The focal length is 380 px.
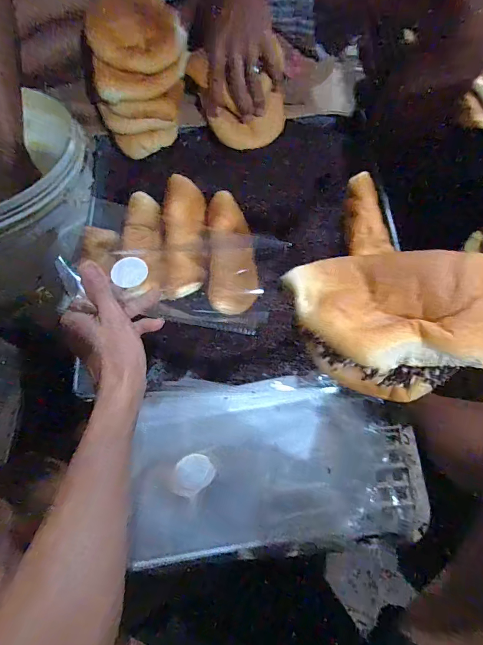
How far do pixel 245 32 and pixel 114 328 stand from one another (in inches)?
17.29

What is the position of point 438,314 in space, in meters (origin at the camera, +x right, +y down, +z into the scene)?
(0.117, -0.005, 0.226)

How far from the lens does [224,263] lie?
1.556 ft

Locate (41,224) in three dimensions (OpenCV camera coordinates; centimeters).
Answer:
(-25.5, -12.4, 48.3)

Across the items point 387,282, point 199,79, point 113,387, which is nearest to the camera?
point 387,282

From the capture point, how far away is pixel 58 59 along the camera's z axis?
584 mm

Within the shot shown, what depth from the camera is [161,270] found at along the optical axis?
0.487 meters

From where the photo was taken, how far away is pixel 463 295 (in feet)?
0.733

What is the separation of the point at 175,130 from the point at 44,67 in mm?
210

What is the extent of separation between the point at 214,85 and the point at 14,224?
339 mm

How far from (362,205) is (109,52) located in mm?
394

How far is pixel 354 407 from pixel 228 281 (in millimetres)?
225

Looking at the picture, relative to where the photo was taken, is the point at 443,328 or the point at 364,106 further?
the point at 364,106

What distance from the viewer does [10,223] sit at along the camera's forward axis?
1.468ft

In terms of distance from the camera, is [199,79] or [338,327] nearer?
[338,327]

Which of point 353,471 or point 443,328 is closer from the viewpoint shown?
point 443,328

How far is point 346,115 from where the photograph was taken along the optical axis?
2.056ft

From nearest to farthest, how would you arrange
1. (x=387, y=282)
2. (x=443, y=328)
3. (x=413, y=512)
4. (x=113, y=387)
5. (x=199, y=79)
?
(x=443, y=328) → (x=387, y=282) → (x=113, y=387) → (x=413, y=512) → (x=199, y=79)

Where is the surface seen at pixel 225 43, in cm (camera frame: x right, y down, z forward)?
(-2.2, -38.0, 51.7)

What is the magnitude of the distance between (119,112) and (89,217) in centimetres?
15.6

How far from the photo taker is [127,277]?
34.9cm

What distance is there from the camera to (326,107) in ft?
2.072

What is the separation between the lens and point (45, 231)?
1.610 feet
